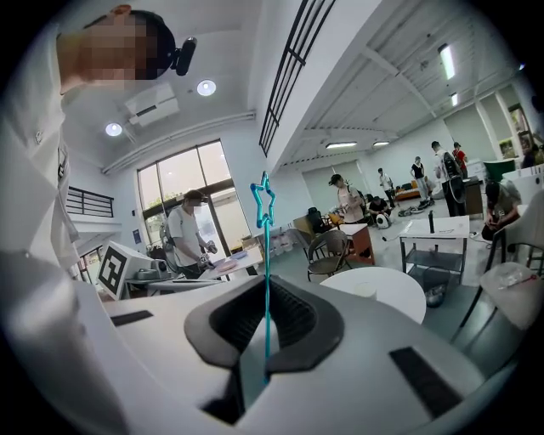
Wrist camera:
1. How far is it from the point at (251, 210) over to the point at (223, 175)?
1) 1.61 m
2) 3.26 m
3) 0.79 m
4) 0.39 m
1
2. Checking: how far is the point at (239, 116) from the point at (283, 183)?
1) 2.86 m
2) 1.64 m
1
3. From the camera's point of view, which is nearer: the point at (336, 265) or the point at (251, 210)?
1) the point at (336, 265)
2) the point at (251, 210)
1
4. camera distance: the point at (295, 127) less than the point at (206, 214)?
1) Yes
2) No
1
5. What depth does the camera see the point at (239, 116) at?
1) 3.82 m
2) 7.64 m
1
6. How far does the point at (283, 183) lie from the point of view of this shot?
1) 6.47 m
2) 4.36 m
2
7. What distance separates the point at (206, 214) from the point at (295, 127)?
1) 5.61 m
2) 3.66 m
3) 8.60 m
2
